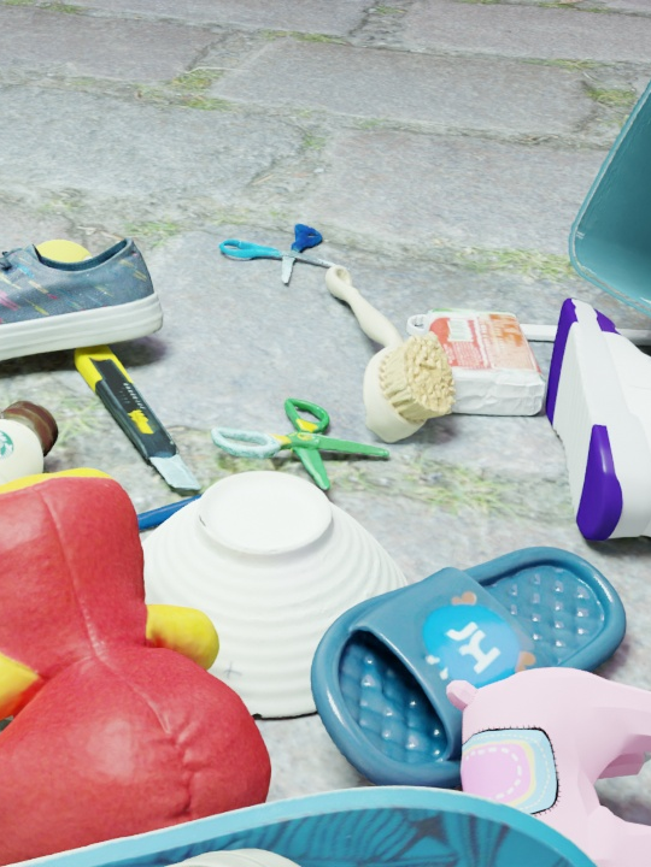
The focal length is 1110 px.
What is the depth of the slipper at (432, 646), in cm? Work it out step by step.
Edge pixels: (341, 753), (577, 555)
Physical size across the view ≈ 16.0 cm
Apparent size = sqrt((577 - 341)^2 + (753 - 555)^2) = 308 px
Depth = focal length * physical size / apparent size = 1110 * 16.0 / 308 = 57.7 cm
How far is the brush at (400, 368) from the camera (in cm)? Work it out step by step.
Edge pixels: (342, 266), (393, 442)
Physical size across the view ≈ 14.5 cm
Apparent size = sqrt((393 - 342)^2 + (442 - 266)^2) = 183 px
Depth = focal length * physical size / apparent size = 1110 * 14.5 / 183 = 88.0 cm
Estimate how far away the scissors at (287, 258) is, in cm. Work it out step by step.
Edge pixels: (226, 256), (321, 235)
Physical size across the view ≈ 9.3 cm
Apparent size = sqrt((321 - 226)^2 + (256 - 235)^2) = 97 px
Depth = focal length * physical size / apparent size = 1110 * 9.3 / 97 = 106.4 cm
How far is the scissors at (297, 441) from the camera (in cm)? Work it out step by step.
Edge pixels: (212, 430), (388, 457)
Physical size across the view ≈ 12.3 cm
Apparent size = sqrt((388 - 212)^2 + (457 - 430)^2) = 178 px
Depth = focal length * physical size / apparent size = 1110 * 12.3 / 178 = 76.7 cm
